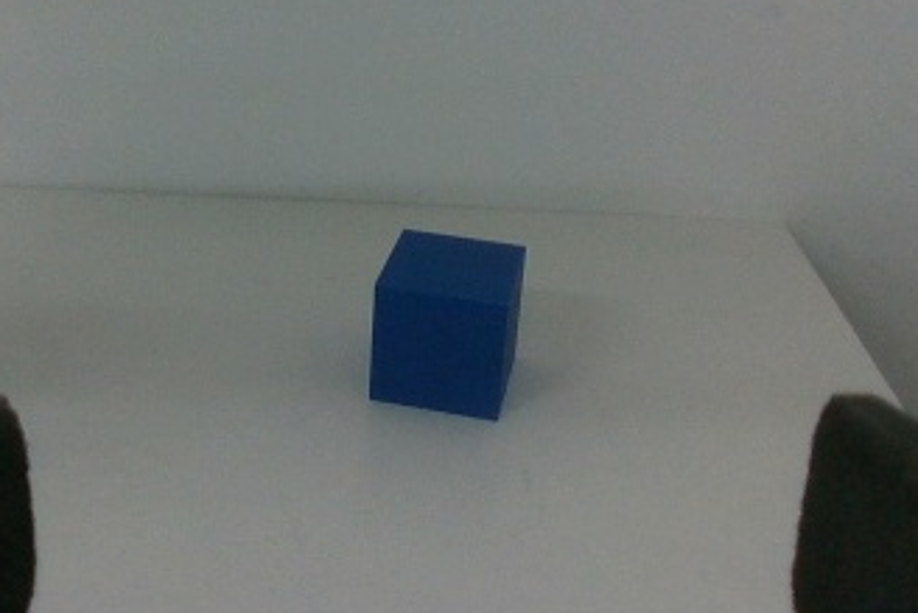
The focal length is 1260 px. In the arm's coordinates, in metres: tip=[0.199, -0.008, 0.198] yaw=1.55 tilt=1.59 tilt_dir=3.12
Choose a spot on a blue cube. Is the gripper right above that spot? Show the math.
Blue cube: at (452, 278)
Going straight down, the gripper lands: below the image
Gap right in the image ≈ 0.035 m
Gap up in the image ≈ 0.328 m
Image right, in the arm's axes = (cos(yaw), sin(yaw)) = (cos(1.55), sin(1.55)) = (0.021, 1.000)
Image up, in the arm's axes = (-sin(yaw), cos(yaw)) = (-1.000, 0.021)
Move = gap right · image right + gap up · image up = 0.035 · (0.021, 1.000) + 0.328 · (-1.000, 0.021) = (-0.327, 0.042) m
Goal = tip + move = (0.199, -0.008) + (-0.327, 0.042) = (-0.128, 0.034) m
Distance to move = √((-0.327)² + 0.042²) = 0.330 m
Lined up (within 0.02 m)? 0.330 ≥ 0.02, so no
